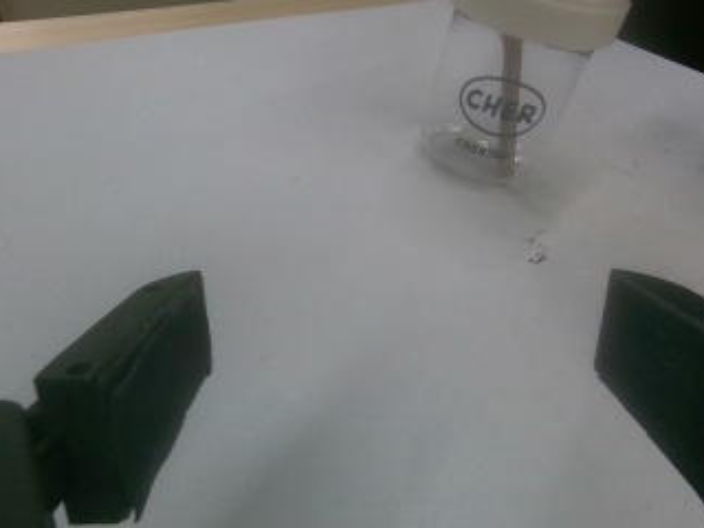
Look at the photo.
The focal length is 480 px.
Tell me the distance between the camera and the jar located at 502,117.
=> ~9.6 inches.
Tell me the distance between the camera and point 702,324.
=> ~2.8 inches.
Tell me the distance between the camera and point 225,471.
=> ~5.7 inches.
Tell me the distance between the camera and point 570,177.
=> ~12.0 inches.
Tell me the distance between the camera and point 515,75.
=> ~8.9 inches.
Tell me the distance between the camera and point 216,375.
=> ~6.5 inches.
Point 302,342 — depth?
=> ~7.1 inches.
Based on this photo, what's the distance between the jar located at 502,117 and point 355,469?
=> ~7.2 inches.
